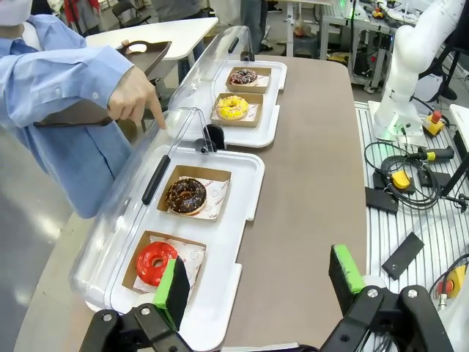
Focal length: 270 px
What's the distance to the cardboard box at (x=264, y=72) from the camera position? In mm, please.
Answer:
Roughly 957 millimetres from the viewpoint.
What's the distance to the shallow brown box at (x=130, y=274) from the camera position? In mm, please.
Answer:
Roughly 467 millimetres from the viewpoint.
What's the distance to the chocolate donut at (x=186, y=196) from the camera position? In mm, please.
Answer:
Roughly 592 millimetres from the viewpoint.
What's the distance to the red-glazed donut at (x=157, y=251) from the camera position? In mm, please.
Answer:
Roughly 488 millimetres from the viewpoint.
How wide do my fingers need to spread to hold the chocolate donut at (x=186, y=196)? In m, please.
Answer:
It's about 0.093 metres across.
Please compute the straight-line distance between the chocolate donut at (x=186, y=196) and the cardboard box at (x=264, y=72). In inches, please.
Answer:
Close to 24.6 inches.
